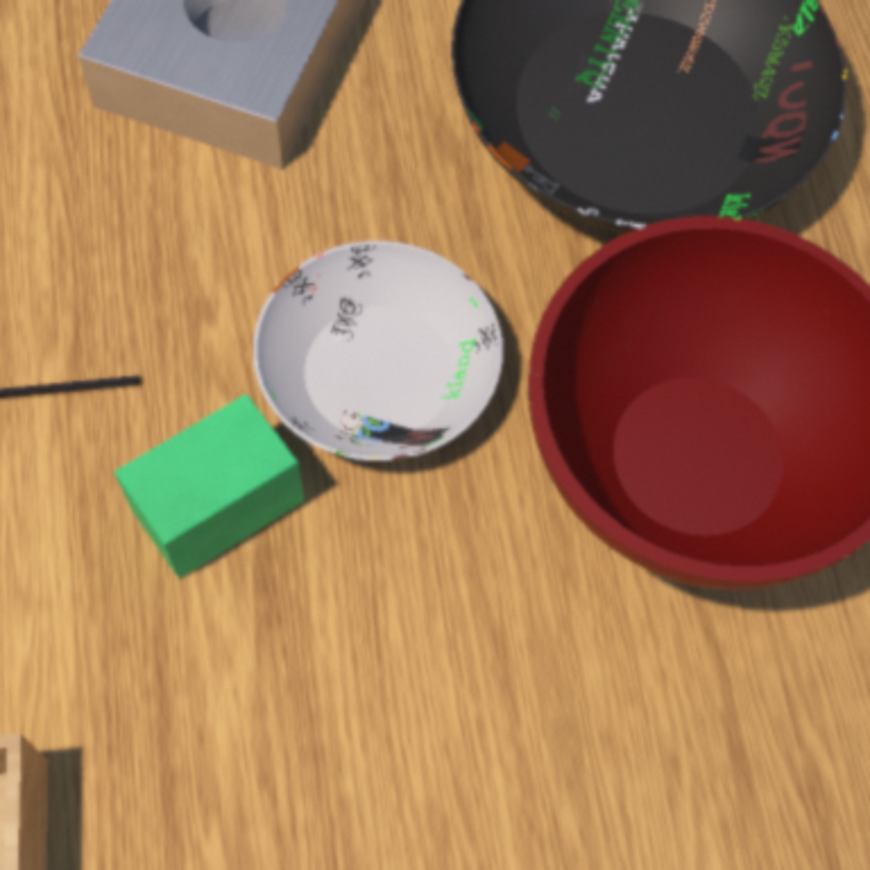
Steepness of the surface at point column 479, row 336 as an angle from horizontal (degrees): 52
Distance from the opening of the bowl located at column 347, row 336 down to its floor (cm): 1.9
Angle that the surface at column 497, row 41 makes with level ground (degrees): 44
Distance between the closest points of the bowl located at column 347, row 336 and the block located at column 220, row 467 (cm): 0.6
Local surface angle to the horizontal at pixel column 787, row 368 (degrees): 49
